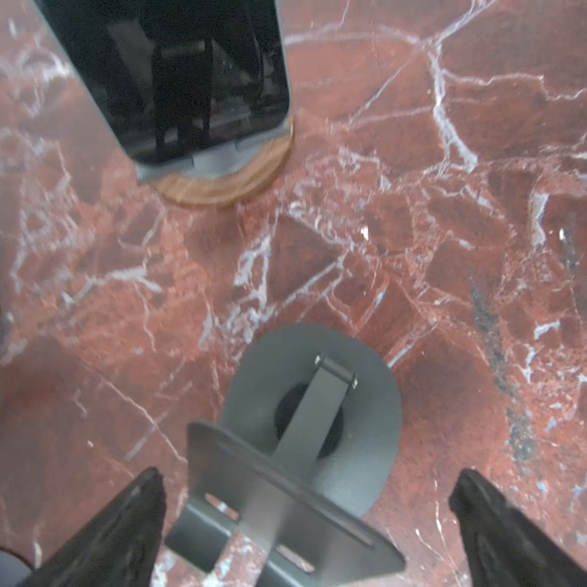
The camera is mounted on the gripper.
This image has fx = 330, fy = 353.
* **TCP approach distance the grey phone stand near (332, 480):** 0.038 m
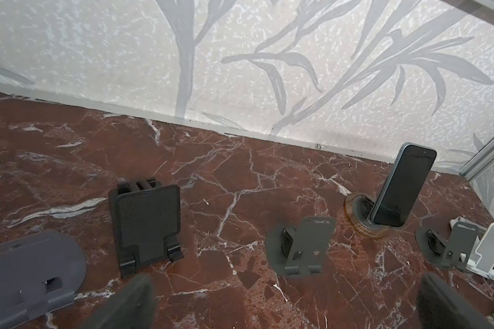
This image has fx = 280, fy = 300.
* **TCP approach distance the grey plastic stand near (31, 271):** 0.121 m
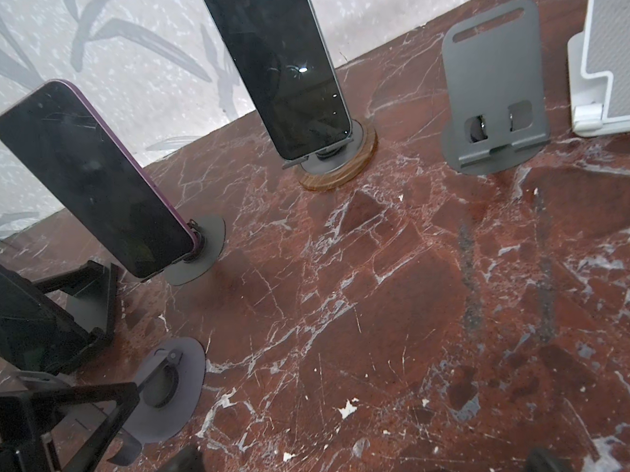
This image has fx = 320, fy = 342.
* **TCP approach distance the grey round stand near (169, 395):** 0.142 m
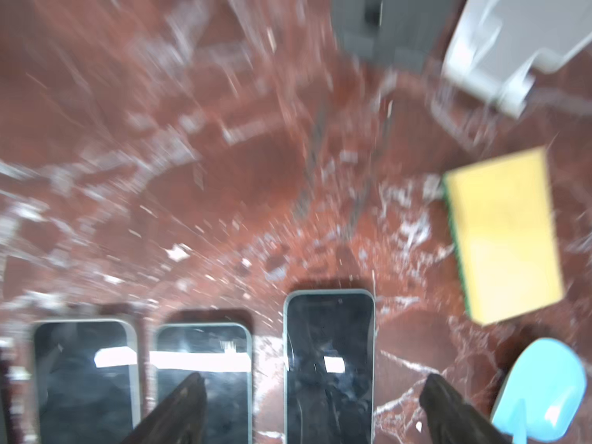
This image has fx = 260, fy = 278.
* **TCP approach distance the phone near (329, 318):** 0.102 m
